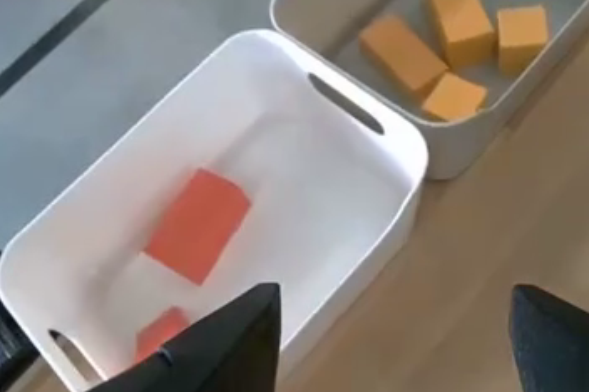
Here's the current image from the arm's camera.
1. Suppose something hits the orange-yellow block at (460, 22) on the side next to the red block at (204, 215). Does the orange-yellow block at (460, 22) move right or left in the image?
right
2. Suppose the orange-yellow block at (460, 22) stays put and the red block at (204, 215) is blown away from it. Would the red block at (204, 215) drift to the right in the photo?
no
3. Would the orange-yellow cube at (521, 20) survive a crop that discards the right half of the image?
no
